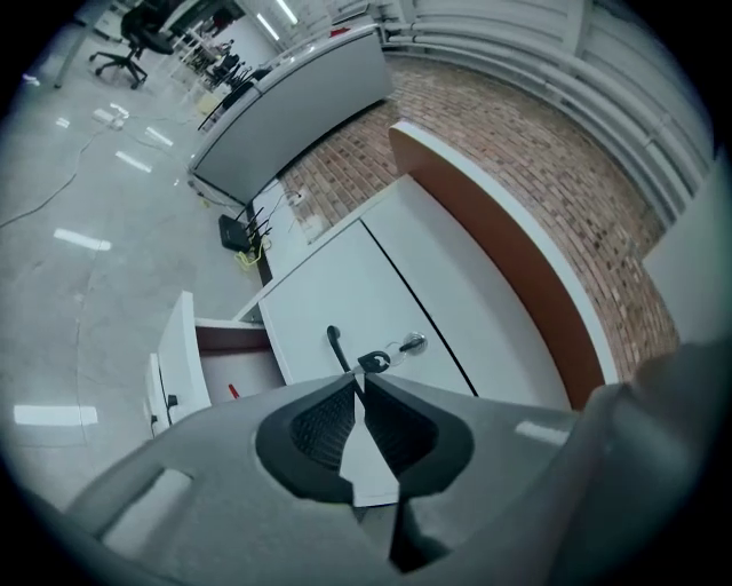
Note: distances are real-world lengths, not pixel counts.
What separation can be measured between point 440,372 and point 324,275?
0.160 meters

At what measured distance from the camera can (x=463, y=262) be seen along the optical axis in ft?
0.485

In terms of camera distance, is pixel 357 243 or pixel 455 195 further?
pixel 357 243

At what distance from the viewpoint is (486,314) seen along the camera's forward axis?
13.4 centimetres

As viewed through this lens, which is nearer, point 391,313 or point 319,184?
point 391,313

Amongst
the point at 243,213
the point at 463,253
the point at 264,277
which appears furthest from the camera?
the point at 243,213

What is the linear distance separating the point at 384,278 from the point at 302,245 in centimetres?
88.6

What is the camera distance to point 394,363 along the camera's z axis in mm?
157

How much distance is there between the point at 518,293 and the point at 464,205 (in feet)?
0.289

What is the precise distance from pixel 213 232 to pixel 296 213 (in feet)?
1.679

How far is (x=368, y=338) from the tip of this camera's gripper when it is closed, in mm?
60

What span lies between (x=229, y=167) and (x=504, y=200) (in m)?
1.481

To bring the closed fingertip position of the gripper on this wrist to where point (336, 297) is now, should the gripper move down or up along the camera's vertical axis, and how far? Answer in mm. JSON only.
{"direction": "up", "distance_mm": 46}

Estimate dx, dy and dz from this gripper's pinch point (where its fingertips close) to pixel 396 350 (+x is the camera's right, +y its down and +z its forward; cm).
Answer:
(2.5, 0.5, 4.8)

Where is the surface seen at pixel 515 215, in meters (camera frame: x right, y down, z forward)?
(0.097, -0.047, 0.083)

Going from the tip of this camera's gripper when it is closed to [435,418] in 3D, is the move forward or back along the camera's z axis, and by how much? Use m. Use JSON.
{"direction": "back", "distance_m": 0.055}

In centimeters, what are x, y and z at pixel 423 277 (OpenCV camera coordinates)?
(5.9, -1.2, 16.0)

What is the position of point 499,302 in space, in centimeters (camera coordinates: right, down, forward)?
(12.3, 1.1, 13.1)

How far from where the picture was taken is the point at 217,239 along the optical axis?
0.772m

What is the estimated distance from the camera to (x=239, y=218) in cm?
103.2

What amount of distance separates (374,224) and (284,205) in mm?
1150

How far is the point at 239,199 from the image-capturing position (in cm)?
109.9

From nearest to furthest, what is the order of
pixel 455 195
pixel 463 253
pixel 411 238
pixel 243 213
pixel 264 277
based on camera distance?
pixel 455 195 → pixel 463 253 → pixel 411 238 → pixel 264 277 → pixel 243 213

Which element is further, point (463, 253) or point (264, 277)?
point (264, 277)

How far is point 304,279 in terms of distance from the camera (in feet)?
0.688

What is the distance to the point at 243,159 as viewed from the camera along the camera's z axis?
2.845 ft

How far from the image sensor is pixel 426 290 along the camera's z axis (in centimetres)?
15.7
